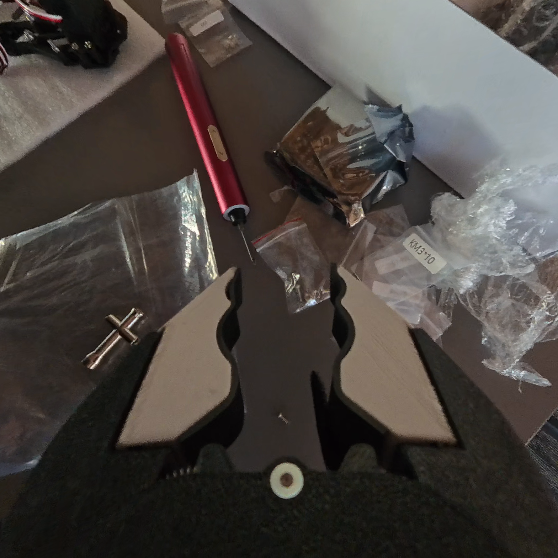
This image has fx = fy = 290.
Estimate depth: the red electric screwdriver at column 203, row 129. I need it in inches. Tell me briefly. Roughly 8.5 in.
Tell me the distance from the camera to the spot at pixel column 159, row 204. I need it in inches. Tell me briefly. 8.7 in, roughly.
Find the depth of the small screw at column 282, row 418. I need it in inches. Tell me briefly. Somewhere near 6.8 in.
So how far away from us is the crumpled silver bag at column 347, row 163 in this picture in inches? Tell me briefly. 7.6 in, roughly.
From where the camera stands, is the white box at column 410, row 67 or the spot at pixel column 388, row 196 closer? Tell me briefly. Closer: the white box at column 410, row 67
